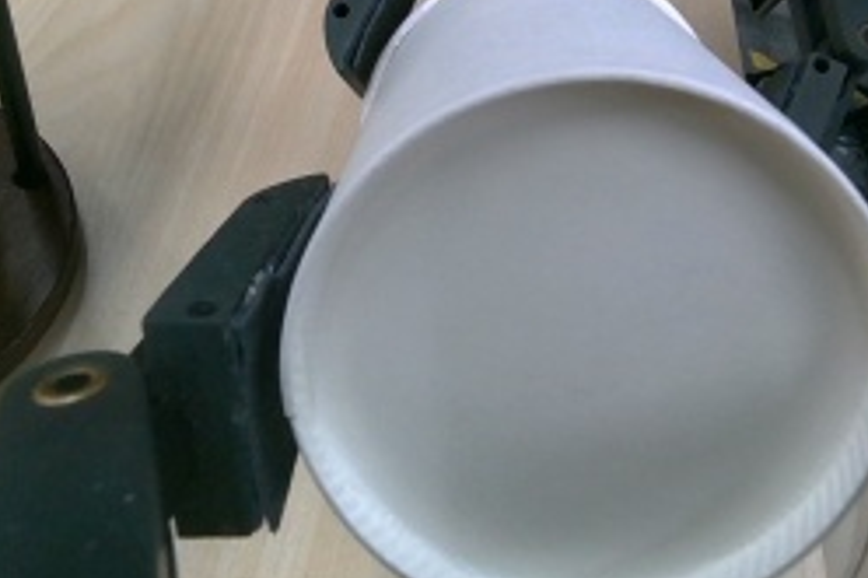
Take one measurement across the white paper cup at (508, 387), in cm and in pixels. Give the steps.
Physical span ≈ 5.7 cm
Opposite edges: (362, 538), (774, 113)
Apparent span = sqrt((774 - 362)^2 + (538 - 113)^2) = 592 px
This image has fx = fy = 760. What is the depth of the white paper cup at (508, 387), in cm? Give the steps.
Distance from the camera = focal length * physical span / apparent span = 760 * 5.7 / 592 = 7.3 cm
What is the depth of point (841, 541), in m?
0.311
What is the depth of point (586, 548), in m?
0.080
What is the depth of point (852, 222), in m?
0.068
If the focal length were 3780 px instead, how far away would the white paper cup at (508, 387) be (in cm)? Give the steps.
Distance from the camera = focal length * physical span / apparent span = 3780 * 5.7 / 592 = 36.4 cm
